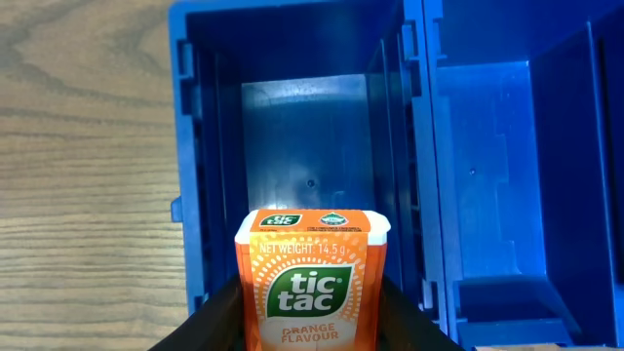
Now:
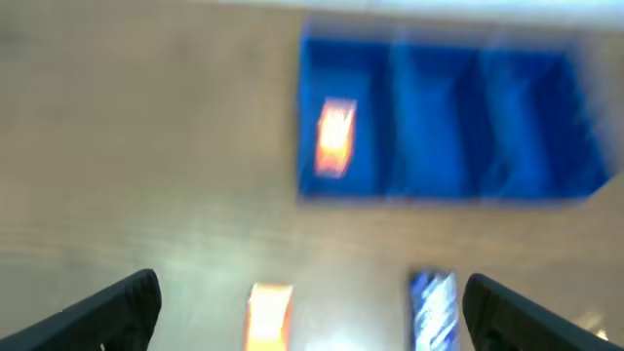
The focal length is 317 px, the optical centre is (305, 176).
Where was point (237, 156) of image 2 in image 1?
[145, 238]
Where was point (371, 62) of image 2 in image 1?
[377, 34]
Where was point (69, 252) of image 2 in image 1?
out of view
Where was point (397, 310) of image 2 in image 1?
out of view
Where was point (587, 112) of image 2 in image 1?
out of view
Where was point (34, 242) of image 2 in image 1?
out of view
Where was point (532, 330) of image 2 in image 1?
on the gripper
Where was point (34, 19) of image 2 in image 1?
out of view
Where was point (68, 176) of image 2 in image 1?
out of view
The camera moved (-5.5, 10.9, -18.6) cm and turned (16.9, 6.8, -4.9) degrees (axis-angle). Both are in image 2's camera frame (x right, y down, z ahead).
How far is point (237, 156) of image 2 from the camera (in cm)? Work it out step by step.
In image 1: (145, 238)
Lens distortion: small
Without the rotation = (145, 238) rotated by (-16.9, -6.8, 4.9) degrees = (63, 335)
Disparity in y = 335 - 156 = 179 px
Pixels from centre = 335 - 176 = 159 px
Depth = (focal length × move down - pixels from centre × move ahead) / disparity = (317 × 10.9 - 159 × (-18.6)) / 179 = (3455.3 - (-2957.4)) / 179 = 6412.7 / 179 = 35.8 cm
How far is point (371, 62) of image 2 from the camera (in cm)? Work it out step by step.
In image 1: (377, 34)
Lens distortion: small
Without the rotation = (377, 34) rotated by (-16.9, -6.8, 4.9) degrees = (341, 142)
Disparity in y = 142 - 62 = 80 px
Pixels from centre = 142 - 176 = -34 px
Depth = (focal length × move down - pixels from centre × move ahead) / disparity = (317 × 10.9 - (-34) × (-18.6)) / 80 = (3455.3 - 632.4) / 80 = 2822.9 / 80 = 35.3 cm
